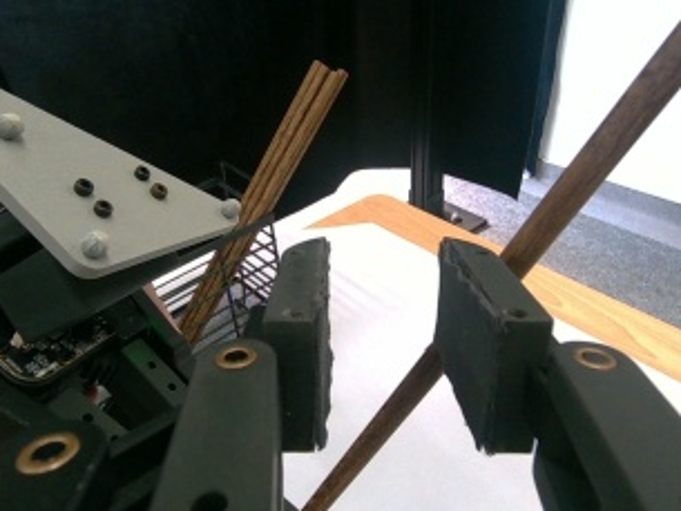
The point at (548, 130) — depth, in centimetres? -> Looks like 184 centimetres.
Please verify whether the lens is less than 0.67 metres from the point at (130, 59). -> no
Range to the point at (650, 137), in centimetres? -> The point at (650, 137) sits about 155 centimetres away.
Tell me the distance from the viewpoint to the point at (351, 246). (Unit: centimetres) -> I'd say 53 centimetres.
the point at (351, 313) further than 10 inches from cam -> yes
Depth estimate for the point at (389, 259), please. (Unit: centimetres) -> Around 50 centimetres.
